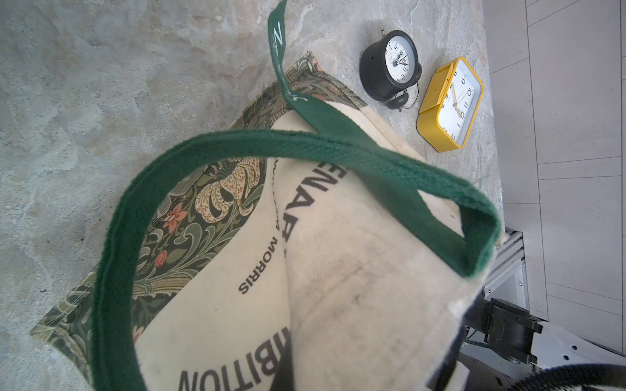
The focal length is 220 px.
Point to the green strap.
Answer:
[305, 146]

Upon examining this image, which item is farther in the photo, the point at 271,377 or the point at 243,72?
the point at 243,72

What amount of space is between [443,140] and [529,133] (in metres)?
0.322

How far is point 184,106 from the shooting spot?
10.44 inches

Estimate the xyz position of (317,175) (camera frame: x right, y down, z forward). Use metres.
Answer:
(0.004, -0.009, 0.095)

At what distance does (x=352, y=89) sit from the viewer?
37.0 centimetres

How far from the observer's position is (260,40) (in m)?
0.299

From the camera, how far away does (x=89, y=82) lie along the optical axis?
0.747ft

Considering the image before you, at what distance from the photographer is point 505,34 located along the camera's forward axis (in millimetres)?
564

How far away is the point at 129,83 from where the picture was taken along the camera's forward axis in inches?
9.52

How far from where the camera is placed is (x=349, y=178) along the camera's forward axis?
0.092 metres

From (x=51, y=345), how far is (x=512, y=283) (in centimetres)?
97.1

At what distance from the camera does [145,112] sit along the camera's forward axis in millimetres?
250

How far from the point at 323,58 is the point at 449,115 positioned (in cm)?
29.8

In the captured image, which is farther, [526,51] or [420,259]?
[526,51]

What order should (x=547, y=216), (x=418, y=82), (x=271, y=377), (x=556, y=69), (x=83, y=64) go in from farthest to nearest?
(x=547, y=216) > (x=556, y=69) > (x=418, y=82) > (x=83, y=64) > (x=271, y=377)

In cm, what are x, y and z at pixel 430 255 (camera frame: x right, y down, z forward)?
(4.1, 1.8, 7.4)

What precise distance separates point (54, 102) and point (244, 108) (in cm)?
18.5
